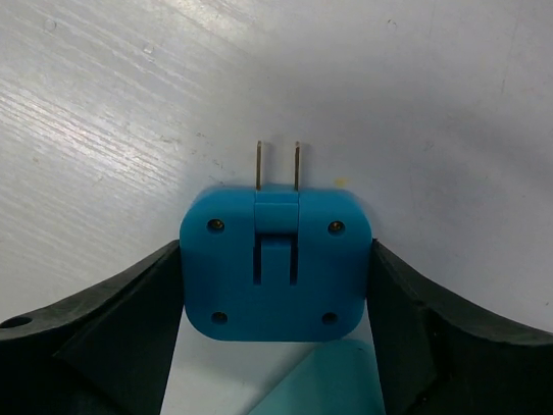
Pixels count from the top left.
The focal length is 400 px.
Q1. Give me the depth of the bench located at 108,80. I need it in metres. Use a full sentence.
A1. The z-distance from the camera to the bench located at 108,80 is 0.129m.

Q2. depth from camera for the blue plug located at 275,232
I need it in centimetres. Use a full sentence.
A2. The camera sees the blue plug located at 275,232 at a depth of 13.3cm.

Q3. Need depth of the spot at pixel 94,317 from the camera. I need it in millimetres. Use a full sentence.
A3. The distance from the camera to the spot at pixel 94,317 is 81mm.

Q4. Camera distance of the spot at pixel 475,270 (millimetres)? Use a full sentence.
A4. The distance from the camera to the spot at pixel 475,270 is 153mm.

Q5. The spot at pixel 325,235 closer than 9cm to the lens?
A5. nope

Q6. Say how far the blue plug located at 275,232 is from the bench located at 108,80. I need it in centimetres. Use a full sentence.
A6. The actual distance between the blue plug located at 275,232 and the bench located at 108,80 is close to 7.3cm.

